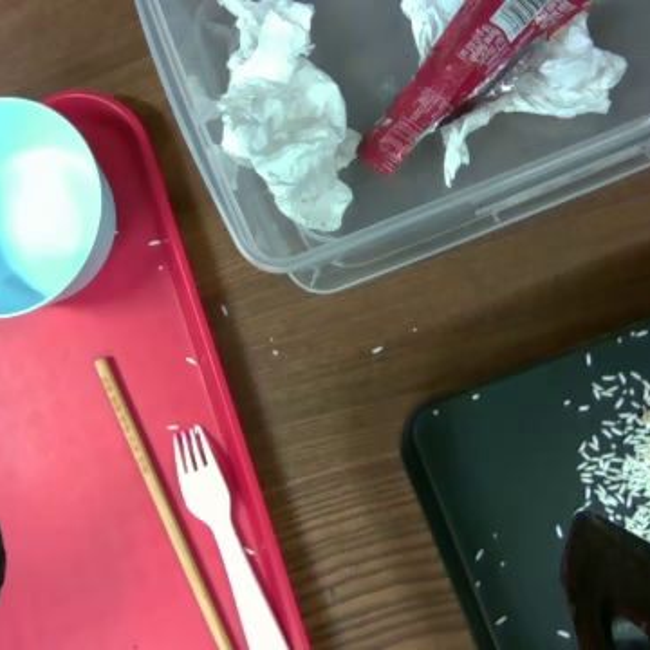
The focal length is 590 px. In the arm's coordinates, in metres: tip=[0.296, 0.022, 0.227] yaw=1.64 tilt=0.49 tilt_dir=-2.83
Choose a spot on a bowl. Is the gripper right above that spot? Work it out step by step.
Bowl: at (8, 201)
Going straight down, the gripper lands at: (337, 406)
Gap right in the image ≈ -0.201 m
Gap up in the image ≈ 0.121 m
Image right, in the arm's axes = (cos(yaw), sin(yaw)) = (cos(1.64), sin(1.64)) = (-0.069, 0.998)
Image up, in the arm's axes = (-sin(yaw), cos(yaw)) = (-0.998, -0.069)
Move = gap right × image right + gap up × image up = -0.201 × (-0.069, 0.998) + 0.121 × (-0.998, -0.069) = (-0.107, -0.209) m
Goal = tip + move = (0.296, 0.022) + (-0.107, -0.209) = (0.189, -0.187) m
Distance to move = √((-0.107)² + (-0.209)²) = 0.235 m
Lined up (within 0.02 m)? 0.235 ≥ 0.02, so no
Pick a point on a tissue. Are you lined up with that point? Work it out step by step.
Tissue: at (289, 138)
Going straight down, the gripper lands at: (337, 406)
Gap right in the image ≈ -0.022 m
Gap up in the image ≈ 0.137 m
Image right, in the arm's axes = (cos(yaw), sin(yaw)) = (cos(1.64), sin(1.64)) = (-0.069, 0.998)
Image up, in the arm's axes = (-sin(yaw), cos(yaw)) = (-0.998, -0.069)
Move = gap right × image right + gap up × image up = -0.022 × (-0.069, 0.998) + 0.137 × (-0.998, -0.069) = (-0.135, -0.031) m
Goal = tip + move = (0.296, 0.022) + (-0.135, -0.031) = (0.161, -0.009) m
Distance to move = √((-0.135)² + (-0.031)²) = 0.139 m
Lined up (within 0.02 m)? 0.139 ≥ 0.02, so no
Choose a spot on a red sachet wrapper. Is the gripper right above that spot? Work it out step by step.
Red sachet wrapper: at (493, 27)
Going straight down, the gripper lands at: (337, 406)
Gap right in the image ≈ 0.079 m
Gap up in the image ≈ 0.192 m
Image right, in the arm's axes = (cos(yaw), sin(yaw)) = (cos(1.64), sin(1.64)) = (-0.069, 0.998)
Image up, in the arm's axes = (-sin(yaw), cos(yaw)) = (-0.998, -0.069)
Move = gap right × image right + gap up × image up = 0.079 × (-0.069, 0.998) + 0.192 × (-0.998, -0.069) = (-0.197, 0.066) m
Goal = tip + move = (0.296, 0.022) + (-0.197, 0.066) = (0.099, 0.088) m
Distance to move = √((-0.197)² + 0.066²) = 0.208 m
Lined up (within 0.02 m)? 0.208 ≥ 0.02, so no
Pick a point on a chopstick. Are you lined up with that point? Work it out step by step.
Chopstick: at (103, 369)
Going straight down, the gripper lands at: (337, 406)
Gap right in the image ≈ -0.137 m
Gap up in the image ≈ 0.020 m
Image right, in the arm's axes = (cos(yaw), sin(yaw)) = (cos(1.64), sin(1.64)) = (-0.069, 0.998)
Image up, in the arm's axes = (-sin(yaw), cos(yaw)) = (-0.998, -0.069)
Move = gap right × image right + gap up × image up = -0.137 × (-0.069, 0.998) + 0.020 × (-0.998, -0.069) = (-0.011, -0.138) m
Goal = tip + move = (0.296, 0.022) + (-0.011, -0.138) = (0.285, -0.116) m
Distance to move = √((-0.011)² + (-0.138)²) = 0.138 m
Lined up (within 0.02 m)? 0.138 ≥ 0.02, so no
